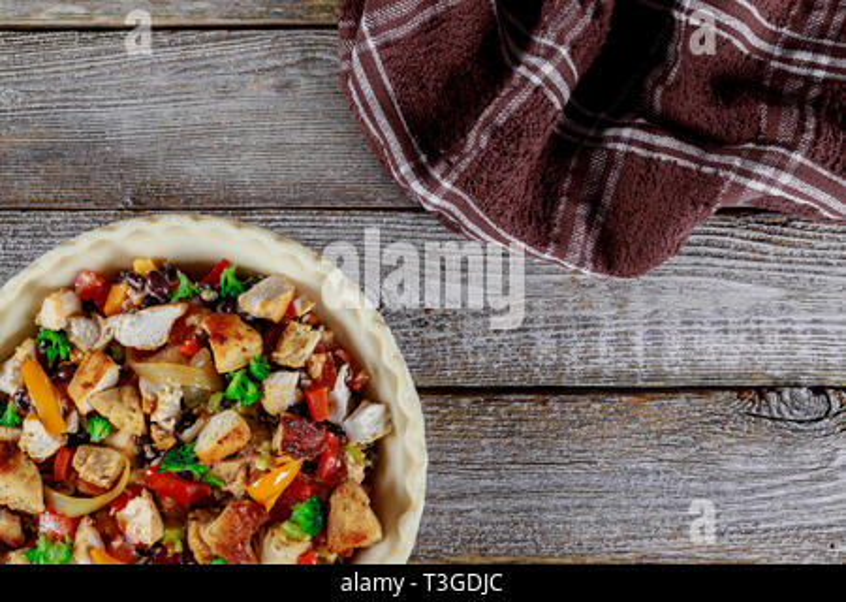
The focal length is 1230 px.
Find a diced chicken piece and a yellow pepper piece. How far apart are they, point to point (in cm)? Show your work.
Diced chicken piece: at (147, 326), depth ~ 65.9 cm
Yellow pepper piece: at (44, 397), depth ~ 66.3 cm
Offset in the image plane ~ 6.9 cm
Depth offset = 66.3 - 65.9 = 0.4 cm
Total distance = sqrt(offset in the image plane**2 + depth offset**2) = sqrt(6.9**2 + 0.4**2) = 6.9 cm
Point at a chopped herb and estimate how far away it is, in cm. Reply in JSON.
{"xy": [188, 465], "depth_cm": 66.2}
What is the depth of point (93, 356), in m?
0.665
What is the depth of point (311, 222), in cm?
76.2
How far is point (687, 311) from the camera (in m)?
0.768
